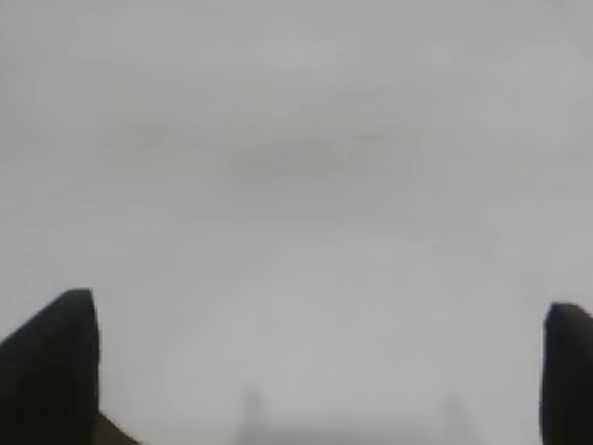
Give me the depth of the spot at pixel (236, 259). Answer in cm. 31.3 centimeters
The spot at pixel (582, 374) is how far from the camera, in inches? 4.2 inches
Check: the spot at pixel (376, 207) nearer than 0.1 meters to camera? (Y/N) N
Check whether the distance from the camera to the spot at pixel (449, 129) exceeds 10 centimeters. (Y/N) Y
